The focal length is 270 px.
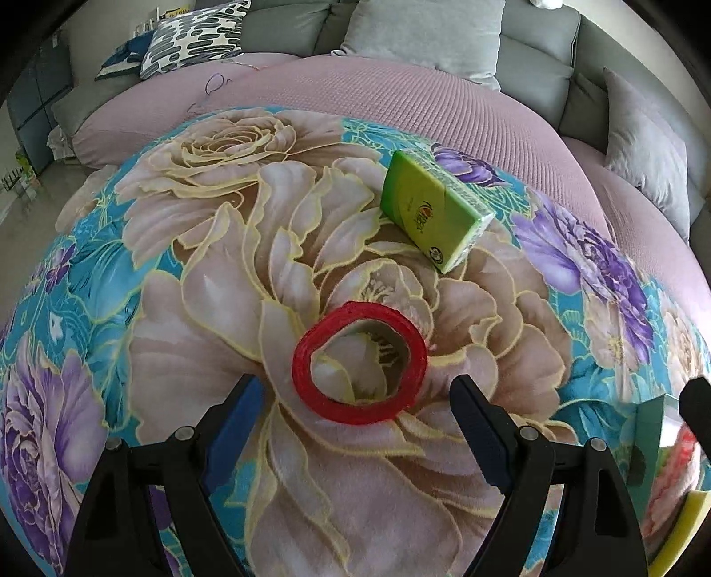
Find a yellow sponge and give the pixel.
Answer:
(686, 528)

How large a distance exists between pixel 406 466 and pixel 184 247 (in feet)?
0.547

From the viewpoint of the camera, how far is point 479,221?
4.58 inches

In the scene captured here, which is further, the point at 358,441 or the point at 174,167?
the point at 174,167

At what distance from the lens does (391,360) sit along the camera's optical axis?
12.6cm

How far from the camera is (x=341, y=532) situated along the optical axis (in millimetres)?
89

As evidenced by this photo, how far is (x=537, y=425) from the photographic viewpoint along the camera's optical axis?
0.111 metres

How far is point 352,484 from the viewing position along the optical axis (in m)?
0.099

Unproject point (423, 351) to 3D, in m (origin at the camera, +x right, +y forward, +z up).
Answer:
(0.030, 0.114, -0.020)

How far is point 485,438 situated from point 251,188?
0.631ft

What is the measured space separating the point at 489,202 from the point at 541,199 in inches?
3.32

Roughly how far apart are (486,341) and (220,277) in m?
0.146

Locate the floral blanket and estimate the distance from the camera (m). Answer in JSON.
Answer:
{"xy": [178, 275], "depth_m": 0.130}

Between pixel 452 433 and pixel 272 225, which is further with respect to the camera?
pixel 272 225

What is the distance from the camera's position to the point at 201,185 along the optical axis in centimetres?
16.5

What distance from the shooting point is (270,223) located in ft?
0.500

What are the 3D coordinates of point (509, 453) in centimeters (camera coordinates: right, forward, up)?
(4.6, 6.3, -4.4)

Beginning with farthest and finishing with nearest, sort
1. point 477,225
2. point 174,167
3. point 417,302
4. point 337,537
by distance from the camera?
point 174,167 > point 417,302 > point 477,225 > point 337,537

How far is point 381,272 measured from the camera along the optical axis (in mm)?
147
